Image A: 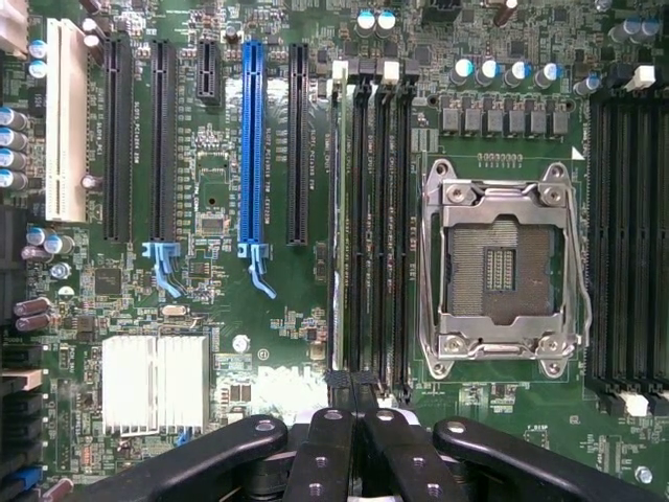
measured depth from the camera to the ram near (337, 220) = 19cm
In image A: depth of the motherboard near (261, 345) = 19cm
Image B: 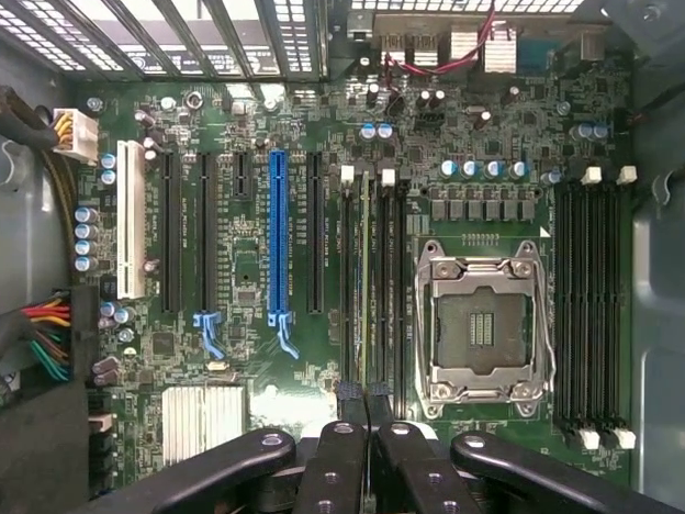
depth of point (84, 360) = 23cm
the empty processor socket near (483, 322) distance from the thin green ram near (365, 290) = 7cm
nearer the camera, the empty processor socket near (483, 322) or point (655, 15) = point (655, 15)
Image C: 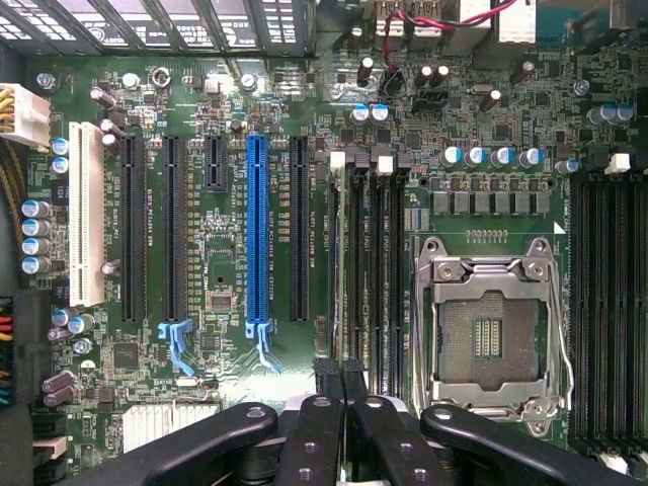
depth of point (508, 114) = 20cm
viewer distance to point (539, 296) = 20cm
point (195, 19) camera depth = 17cm
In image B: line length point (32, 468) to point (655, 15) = 33cm
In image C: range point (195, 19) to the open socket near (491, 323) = 20cm
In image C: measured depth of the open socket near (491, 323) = 20cm
